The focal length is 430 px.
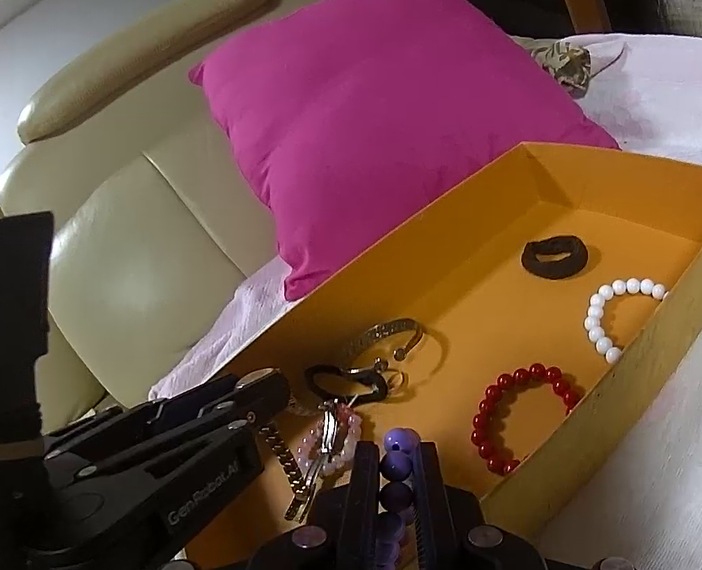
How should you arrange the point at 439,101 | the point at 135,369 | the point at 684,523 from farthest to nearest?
1. the point at 135,369
2. the point at 439,101
3. the point at 684,523

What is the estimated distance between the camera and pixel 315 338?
0.301 metres

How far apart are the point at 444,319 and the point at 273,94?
0.957 ft

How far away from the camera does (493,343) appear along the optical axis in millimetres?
250

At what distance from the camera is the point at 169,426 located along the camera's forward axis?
174 mm

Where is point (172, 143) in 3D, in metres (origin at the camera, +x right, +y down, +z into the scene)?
(-0.239, -0.194, 0.516)

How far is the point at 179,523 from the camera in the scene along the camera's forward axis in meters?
0.093

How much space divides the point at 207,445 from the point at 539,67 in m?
0.500

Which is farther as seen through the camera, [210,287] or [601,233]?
[210,287]

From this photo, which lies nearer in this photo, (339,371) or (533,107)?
(339,371)

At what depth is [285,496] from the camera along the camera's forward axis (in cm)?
23.6

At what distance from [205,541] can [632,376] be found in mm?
222

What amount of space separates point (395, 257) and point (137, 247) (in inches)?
13.26

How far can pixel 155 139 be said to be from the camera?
0.554 m

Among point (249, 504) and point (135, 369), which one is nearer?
point (249, 504)

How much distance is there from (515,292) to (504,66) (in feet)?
0.921

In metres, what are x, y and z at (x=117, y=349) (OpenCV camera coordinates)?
(-0.291, 0.071, 0.471)

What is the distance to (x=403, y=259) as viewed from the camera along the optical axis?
31.4 centimetres

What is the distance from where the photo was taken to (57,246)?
484mm

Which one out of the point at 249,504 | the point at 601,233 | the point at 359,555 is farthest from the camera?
the point at 601,233

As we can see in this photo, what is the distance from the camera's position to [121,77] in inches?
21.91

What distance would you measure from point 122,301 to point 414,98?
0.398m

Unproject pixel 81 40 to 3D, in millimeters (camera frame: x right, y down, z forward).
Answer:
(-2272, -2114, 2618)
